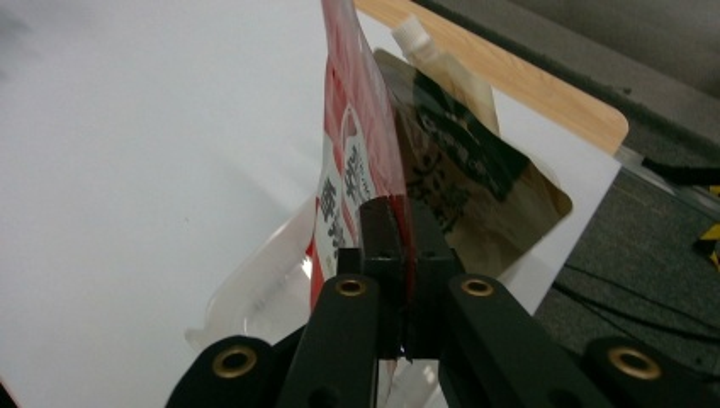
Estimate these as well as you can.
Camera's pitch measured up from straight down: 28 deg
